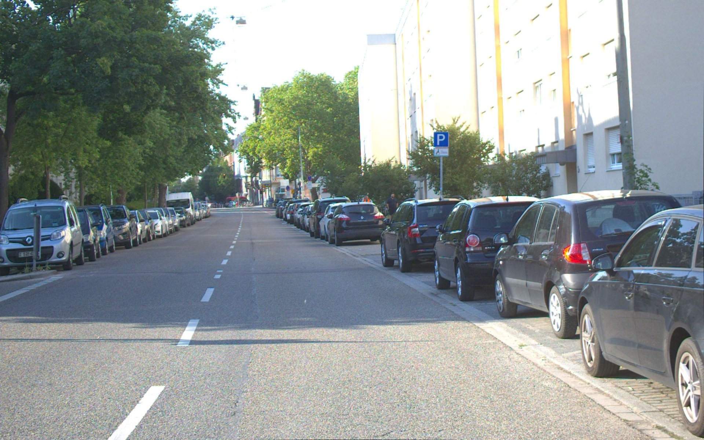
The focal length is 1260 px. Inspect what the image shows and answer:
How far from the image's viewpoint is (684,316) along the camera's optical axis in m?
8.14

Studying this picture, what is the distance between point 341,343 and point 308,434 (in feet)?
18.8

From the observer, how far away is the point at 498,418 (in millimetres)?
9117

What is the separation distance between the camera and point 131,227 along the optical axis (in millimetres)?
45521

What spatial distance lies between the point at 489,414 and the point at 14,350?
20.9ft

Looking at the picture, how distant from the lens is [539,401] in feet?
32.2

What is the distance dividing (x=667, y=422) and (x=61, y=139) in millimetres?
51850

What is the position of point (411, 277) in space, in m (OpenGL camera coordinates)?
(1.26, -1.25, -25.77)

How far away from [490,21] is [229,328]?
5951 centimetres

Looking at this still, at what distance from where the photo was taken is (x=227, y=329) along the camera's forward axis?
627 inches

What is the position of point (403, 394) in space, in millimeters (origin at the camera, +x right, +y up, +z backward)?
(444, -1461, -10300)

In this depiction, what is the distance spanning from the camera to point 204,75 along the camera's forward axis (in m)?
45.3

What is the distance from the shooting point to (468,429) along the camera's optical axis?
345 inches

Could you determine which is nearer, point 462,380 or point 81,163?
point 462,380

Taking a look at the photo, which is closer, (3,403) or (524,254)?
(3,403)

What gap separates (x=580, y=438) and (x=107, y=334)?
823 centimetres

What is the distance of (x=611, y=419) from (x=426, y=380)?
8.04 feet

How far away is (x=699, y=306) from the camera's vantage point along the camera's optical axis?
765 centimetres

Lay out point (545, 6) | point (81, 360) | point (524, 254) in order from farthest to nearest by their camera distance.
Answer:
1. point (545, 6)
2. point (524, 254)
3. point (81, 360)

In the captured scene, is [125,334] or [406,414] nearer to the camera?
[406,414]

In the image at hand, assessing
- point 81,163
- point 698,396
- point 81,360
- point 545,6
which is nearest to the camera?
point 698,396

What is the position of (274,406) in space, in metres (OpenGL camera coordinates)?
(-0.59, -1.48, -9.82)

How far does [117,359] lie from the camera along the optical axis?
42.0 feet
